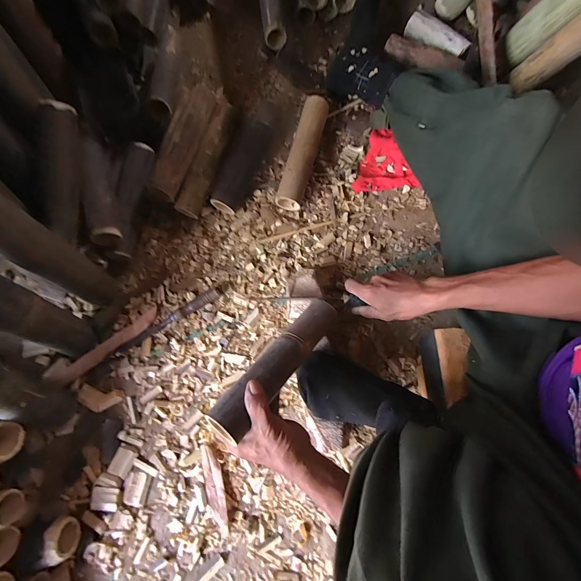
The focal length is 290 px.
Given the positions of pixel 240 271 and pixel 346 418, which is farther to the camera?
pixel 240 271

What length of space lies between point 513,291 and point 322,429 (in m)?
0.357

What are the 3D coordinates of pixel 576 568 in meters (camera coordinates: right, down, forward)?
(0.115, 0.112, 0.117)

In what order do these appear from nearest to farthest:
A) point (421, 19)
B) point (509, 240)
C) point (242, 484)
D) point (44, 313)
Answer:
point (509, 240)
point (44, 313)
point (242, 484)
point (421, 19)

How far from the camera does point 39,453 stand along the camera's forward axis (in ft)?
1.882

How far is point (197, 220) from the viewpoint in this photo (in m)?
0.657

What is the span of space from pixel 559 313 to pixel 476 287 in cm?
9.1

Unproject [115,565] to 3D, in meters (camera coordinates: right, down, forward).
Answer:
(-0.316, 0.495, 0.522)

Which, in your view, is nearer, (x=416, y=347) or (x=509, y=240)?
(x=509, y=240)

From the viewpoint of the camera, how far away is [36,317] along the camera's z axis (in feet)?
1.567

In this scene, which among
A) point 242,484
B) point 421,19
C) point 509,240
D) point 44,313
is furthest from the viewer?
point 421,19

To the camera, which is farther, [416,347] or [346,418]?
[416,347]

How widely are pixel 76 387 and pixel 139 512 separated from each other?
26.8 centimetres

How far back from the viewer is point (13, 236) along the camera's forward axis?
1.383ft

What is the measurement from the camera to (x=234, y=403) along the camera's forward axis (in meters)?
0.375

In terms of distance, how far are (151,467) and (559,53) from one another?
108.9 cm

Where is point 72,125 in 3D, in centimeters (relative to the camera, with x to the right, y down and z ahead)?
(-41.3, -31.2, 55.0)

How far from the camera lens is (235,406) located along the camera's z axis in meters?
0.374

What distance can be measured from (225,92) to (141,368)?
2.211 feet

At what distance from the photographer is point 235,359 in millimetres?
589

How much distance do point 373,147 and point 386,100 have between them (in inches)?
3.45

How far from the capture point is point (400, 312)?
46.3 cm

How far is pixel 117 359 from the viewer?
0.601 m
